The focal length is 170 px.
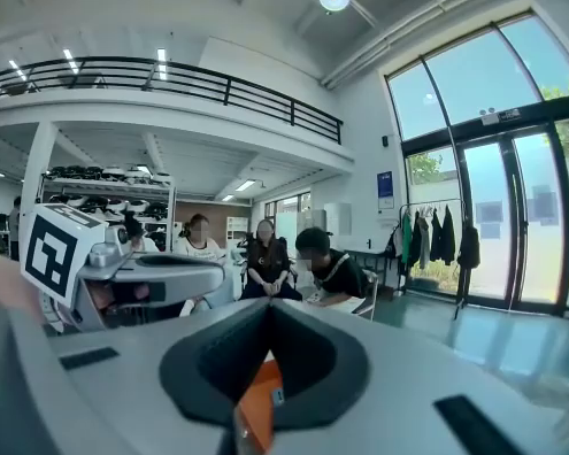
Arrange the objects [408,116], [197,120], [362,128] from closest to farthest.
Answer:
[197,120] → [408,116] → [362,128]

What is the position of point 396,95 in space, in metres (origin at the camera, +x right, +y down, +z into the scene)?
(2.334, -2.651, 2.670)

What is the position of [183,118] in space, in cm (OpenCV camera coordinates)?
(-134.2, -143.9, 184.6)

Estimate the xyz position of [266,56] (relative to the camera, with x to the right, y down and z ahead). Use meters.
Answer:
(-0.357, -3.694, 2.766)

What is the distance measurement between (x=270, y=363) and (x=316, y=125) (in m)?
3.849

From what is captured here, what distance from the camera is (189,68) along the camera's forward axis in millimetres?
1920

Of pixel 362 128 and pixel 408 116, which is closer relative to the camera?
pixel 408 116

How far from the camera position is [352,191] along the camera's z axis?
11.550 ft

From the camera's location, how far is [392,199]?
9.072 ft

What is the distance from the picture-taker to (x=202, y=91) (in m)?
2.160

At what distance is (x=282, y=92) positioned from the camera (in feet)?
9.702

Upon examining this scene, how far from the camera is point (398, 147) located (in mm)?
2658

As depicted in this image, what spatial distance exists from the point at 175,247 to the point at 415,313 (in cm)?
303.1

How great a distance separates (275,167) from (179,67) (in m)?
2.822

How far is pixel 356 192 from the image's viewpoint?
11.234ft

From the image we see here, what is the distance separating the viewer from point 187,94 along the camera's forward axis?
2038 mm

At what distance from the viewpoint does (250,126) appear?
234.0 centimetres

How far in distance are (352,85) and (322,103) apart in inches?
35.37

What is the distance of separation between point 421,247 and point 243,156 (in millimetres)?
3552

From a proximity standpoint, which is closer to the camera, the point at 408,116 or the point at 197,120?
the point at 197,120

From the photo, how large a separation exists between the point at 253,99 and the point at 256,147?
40.39 inches

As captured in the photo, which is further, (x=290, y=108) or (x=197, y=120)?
(x=290, y=108)

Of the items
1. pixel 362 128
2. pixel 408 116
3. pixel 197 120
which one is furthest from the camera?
pixel 362 128
